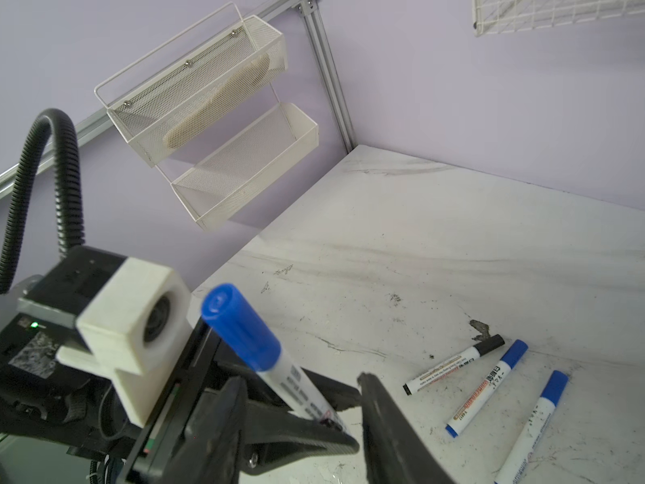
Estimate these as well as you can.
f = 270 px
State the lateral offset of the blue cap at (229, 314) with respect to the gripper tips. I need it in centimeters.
My estimate is 2.0 cm left.
